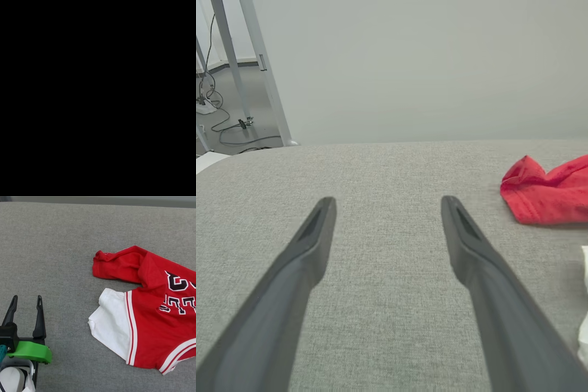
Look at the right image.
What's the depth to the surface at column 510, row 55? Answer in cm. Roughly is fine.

51 cm or so.

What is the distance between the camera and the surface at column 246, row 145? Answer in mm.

Maybe 1231 mm.

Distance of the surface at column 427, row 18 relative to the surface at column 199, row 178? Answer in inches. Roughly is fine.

Somewhere around 19 in.

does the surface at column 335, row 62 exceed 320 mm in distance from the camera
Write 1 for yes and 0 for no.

1

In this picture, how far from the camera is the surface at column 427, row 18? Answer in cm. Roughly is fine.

It's about 48 cm away.

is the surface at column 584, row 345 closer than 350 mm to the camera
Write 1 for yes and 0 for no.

1

